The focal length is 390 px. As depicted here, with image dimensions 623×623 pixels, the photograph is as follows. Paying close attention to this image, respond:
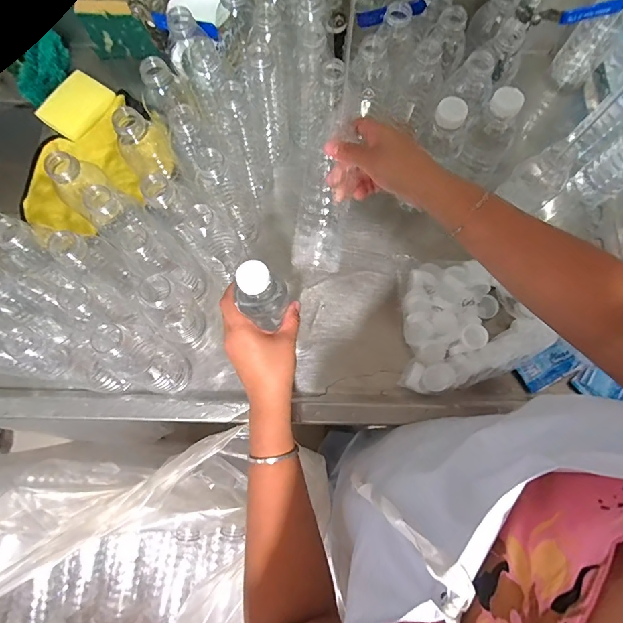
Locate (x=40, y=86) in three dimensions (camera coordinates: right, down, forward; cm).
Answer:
(-41.3, -34.3, 59.3)

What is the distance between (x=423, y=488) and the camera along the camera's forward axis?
0.258 metres

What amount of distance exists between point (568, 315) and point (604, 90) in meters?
0.504

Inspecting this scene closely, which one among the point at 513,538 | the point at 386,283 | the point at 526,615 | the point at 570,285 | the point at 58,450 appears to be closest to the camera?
the point at 526,615

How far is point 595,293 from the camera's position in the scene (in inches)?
12.99

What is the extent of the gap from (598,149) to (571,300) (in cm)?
35.7

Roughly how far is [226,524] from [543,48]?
888 millimetres

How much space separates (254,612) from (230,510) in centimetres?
18.1

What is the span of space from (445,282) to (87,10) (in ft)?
2.145

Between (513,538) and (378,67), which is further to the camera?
(378,67)

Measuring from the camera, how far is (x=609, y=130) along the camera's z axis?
52.7 centimetres

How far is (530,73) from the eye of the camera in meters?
0.616

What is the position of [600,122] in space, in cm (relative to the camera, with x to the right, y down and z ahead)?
(40.0, -26.1, 53.8)

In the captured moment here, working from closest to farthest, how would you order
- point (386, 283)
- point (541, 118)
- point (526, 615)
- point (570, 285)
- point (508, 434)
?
point (526, 615) → point (508, 434) → point (570, 285) → point (386, 283) → point (541, 118)

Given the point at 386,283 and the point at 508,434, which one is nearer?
the point at 508,434

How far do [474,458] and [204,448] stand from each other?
0.313 metres

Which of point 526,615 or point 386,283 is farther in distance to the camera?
point 386,283

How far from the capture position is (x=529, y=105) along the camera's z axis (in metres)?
0.620

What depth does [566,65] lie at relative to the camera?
59.7cm

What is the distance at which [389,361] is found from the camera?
514mm

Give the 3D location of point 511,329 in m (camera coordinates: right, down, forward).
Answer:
(0.253, 0.022, 0.492)

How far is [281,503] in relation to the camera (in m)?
0.359

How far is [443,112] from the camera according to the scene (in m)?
0.406
